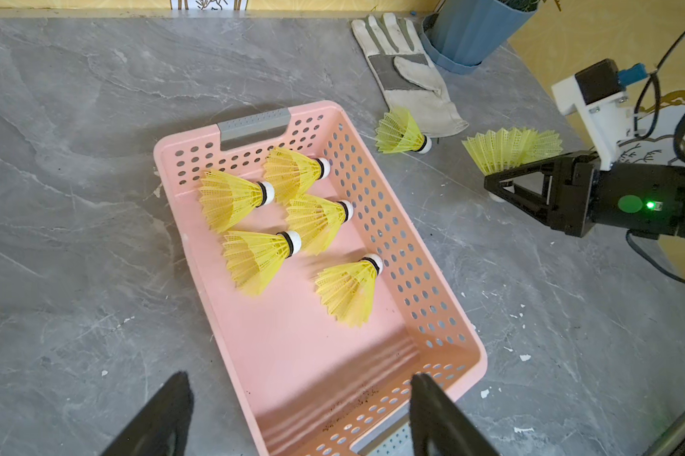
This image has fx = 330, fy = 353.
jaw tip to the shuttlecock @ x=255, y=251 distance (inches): 8.3
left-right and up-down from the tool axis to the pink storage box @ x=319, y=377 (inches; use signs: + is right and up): [+1.0, -7.9]
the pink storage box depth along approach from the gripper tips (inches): 6.1
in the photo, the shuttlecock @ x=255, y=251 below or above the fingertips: above
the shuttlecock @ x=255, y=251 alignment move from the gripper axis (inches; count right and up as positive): [-1.4, -3.2]
